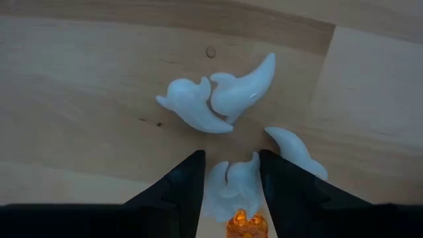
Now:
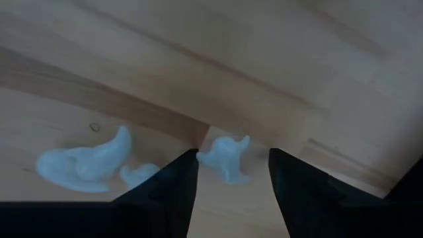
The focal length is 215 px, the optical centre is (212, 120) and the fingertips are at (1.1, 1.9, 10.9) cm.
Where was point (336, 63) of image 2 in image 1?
out of view
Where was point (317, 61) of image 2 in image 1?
out of view
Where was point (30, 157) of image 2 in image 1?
[145, 102]
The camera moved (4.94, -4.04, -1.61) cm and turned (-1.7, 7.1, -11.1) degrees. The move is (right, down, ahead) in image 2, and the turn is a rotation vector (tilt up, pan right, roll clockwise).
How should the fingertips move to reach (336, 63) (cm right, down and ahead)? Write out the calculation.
Same point in image 1: out of view, so can't triangulate
Depth by eye ≈ 9.0 cm
Right of the camera = (x - centre x) * depth / focal length = (336 - 212) * 9.0 / 215 = 5.2 cm
Down from the camera = (y - centre y) * depth / focal length = (63 - 120) * 9.0 / 215 = -2.4 cm
From the fingertips = (right, down, depth) - fingertips = (5.2, -2.4, 9.0) - (1.1, 1.9, 10.9) = (4.1, -4.3, -1.9) cm
Between the fingers? no
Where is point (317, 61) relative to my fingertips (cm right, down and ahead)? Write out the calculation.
Same point in image 1: out of view, so can't triangulate
Depth by eye ≈ 9.0 cm
Right of the camera = (x - centre x) * depth / focal length = (317 - 212) * 9.0 / 215 = 4.4 cm
Down from the camera = (y - centre y) * depth / focal length = (61 - 120) * 9.0 / 215 = -2.5 cm
From the fingertips = (right, down, depth) - fingertips = (4.4, -2.5, 9.0) - (1.1, 1.9, 10.9) = (3.3, -4.4, -1.9) cm
Between the fingers? no
